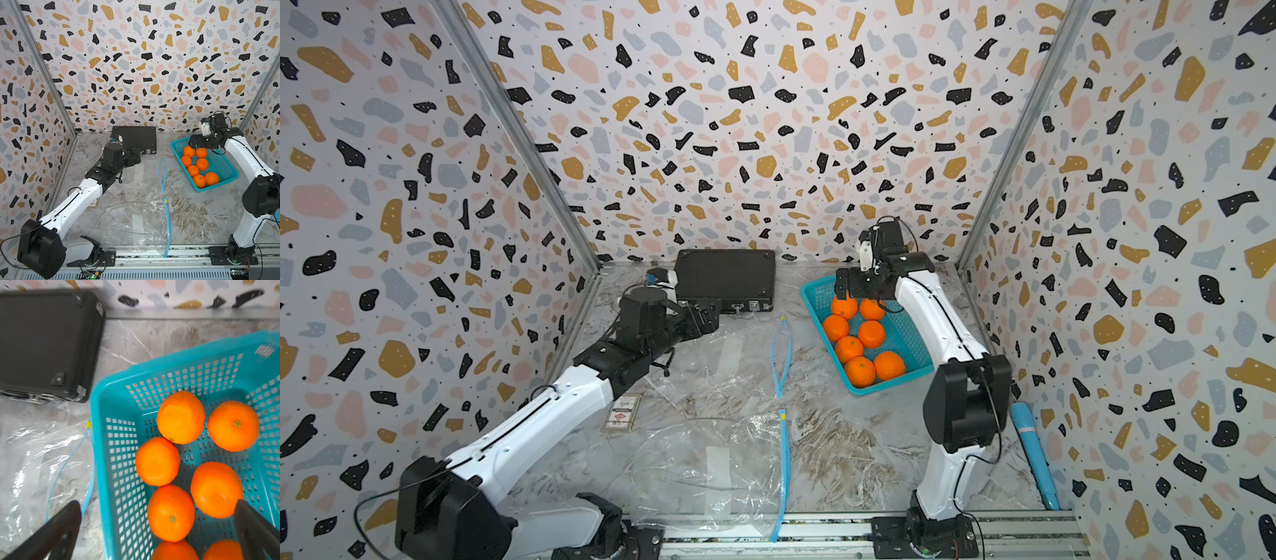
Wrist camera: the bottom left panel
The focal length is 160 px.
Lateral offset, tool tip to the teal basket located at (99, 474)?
Left 7.6 cm.
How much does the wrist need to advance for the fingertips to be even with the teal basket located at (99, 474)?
8.8 cm.
